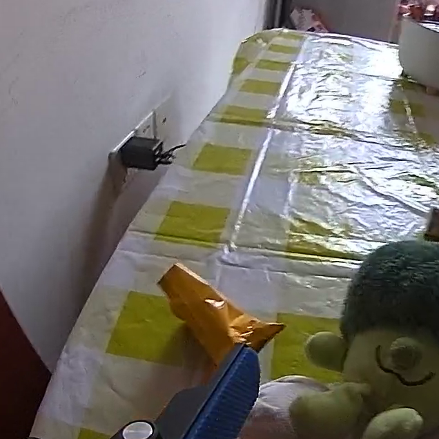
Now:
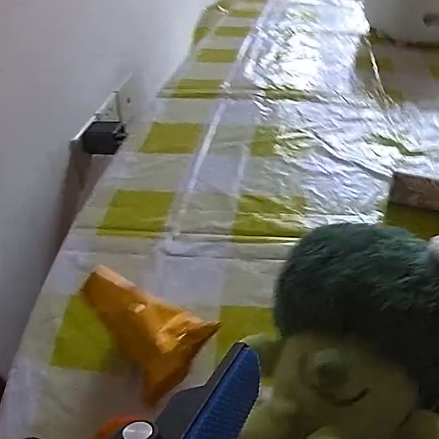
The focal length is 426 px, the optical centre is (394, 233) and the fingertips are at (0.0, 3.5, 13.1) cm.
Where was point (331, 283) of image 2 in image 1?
[406, 285]
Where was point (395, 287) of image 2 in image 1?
out of view
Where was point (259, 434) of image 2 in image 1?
[335, 411]
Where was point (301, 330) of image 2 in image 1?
[376, 325]
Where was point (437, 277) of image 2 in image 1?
out of view
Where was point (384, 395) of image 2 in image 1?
out of view
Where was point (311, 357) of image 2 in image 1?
[387, 345]
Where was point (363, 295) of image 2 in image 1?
[433, 296]
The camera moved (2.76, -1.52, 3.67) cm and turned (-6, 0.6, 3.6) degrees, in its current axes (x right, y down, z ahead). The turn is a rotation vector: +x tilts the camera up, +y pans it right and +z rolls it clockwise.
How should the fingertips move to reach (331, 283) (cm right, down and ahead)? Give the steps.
Match in image 1: (406, 285)
Lens distortion: small
With the camera's turn undone = (406, 285) rotated by (6, -0.6, -3.6) degrees = (403, 239)
Parallax in x = 403 - 331 = 72 px
Pixels from centre = 403 - 394 = 9 px
Depth = (focal length * move right - pixels from centre * move ahead) / parallax = (426 * 2.76 - 9 * 3.67) / 72 = (1175.76 - 33.03) / 72 = 1142.73 / 72 = 15.9 cm
Right of the camera = (x - centre x) * depth / focal length = (331 - 394) * 15.9 / 426 = -2.4 cm
Down from the camera = (y - centre y) * depth / focal length = (283 - 233) * 15.9 / 426 = 1.9 cm
Offset = (right, down, depth) - fingertips = (-2.4, 1.9, 15.9) - (0.0, 3.5, 13.1) = (-2.4, -1.6, 2.8) cm
If I closed now, would that point be between the fingertips? no
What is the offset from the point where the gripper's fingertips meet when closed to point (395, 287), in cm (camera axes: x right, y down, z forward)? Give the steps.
Match in image 1: out of view, so can't triangulate
Depth by eye ~ 15.2 cm
Right of the camera = (x - centre x) * depth / focal length = (395 - 394) * 15.2 / 426 = 0.0 cm
Down from the camera = (y - centre y) * depth / focal length = (287 - 233) * 15.2 / 426 = 1.9 cm
Offset = (right, down, depth) - fingertips = (0.0, 1.9, 15.2) - (0.0, 3.5, 13.1) = (0.0, -1.6, 2.1) cm
If I closed now, would that point be between the fingertips? no
